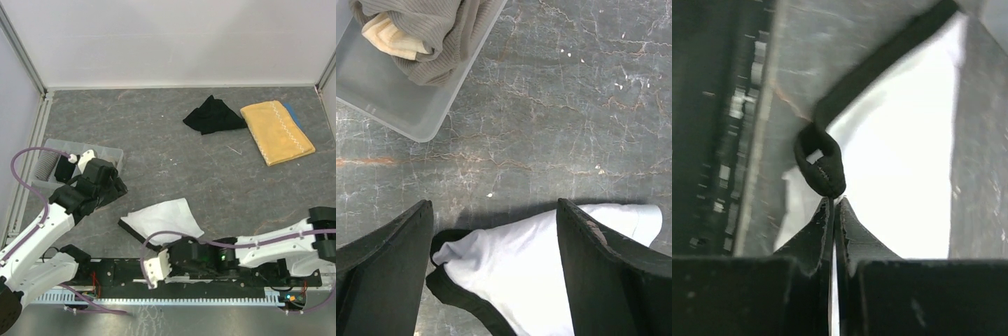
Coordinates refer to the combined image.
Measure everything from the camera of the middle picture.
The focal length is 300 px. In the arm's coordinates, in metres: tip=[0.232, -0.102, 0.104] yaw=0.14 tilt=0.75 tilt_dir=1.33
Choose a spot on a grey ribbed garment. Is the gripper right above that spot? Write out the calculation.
Grey ribbed garment: at (427, 31)
Where the gripper would land: (453, 170)
Gap right in the picture ~ -0.025 m
Gap up in the picture ~ 0.084 m
Picture right, in the arm's axes = (cos(yaw), sin(yaw)) = (cos(0.14), sin(0.14)) = (0.990, 0.140)
Picture up, in the arm's axes = (-sin(yaw), cos(yaw)) = (-0.140, 0.990)
Move = gap right * picture right + gap up * picture up = -0.025 * (0.990, 0.140) + 0.084 * (-0.140, 0.990) = (-0.037, 0.080) m
Goal = tip + move = (0.232, -0.102) + (-0.037, 0.080) = (0.195, -0.022) m
Length of the move = sqrt((-0.037)**2 + 0.080**2) = 0.088 m
Lined up (within 0.02 m)? 0.088 >= 0.02, so no
